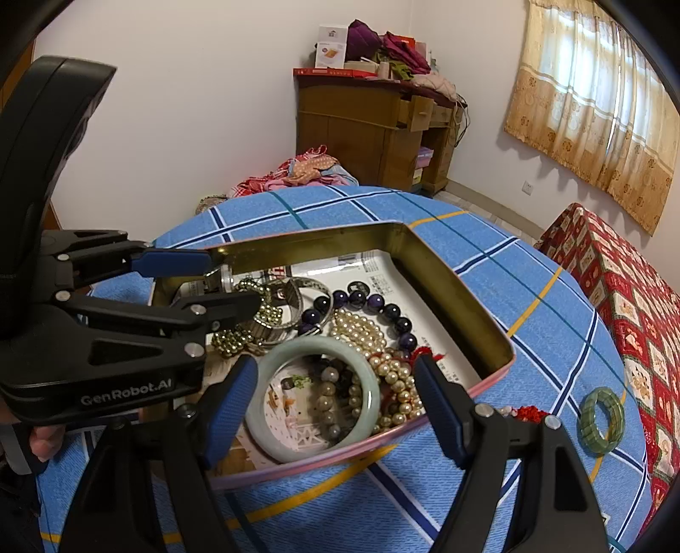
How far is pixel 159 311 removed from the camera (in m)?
0.086

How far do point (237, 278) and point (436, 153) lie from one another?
1.828 m

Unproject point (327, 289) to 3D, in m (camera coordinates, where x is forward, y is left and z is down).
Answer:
(0.197, 0.003, -0.001)

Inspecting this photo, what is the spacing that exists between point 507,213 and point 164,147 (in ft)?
7.492

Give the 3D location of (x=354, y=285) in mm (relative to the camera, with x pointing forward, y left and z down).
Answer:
(215, -19, -4)

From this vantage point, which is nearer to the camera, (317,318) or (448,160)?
(317,318)

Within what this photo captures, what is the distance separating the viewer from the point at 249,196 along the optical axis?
300 mm

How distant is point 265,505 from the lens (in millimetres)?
97

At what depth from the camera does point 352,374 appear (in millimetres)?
138

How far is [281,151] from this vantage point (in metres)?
1.227

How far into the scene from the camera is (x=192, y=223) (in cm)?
25.5

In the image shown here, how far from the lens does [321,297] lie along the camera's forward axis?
189mm

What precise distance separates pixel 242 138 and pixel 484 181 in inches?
70.65

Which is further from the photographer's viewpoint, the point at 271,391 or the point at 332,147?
the point at 332,147

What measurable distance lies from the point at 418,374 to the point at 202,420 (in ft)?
0.282

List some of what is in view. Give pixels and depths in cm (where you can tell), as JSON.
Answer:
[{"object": "open metal tin", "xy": [460, 297], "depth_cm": 16.4}, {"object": "pale jade bangle", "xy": [316, 397]}, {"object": "green segmented bracelet", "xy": [601, 418]}]

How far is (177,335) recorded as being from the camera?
86mm

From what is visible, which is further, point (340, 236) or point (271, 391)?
point (340, 236)
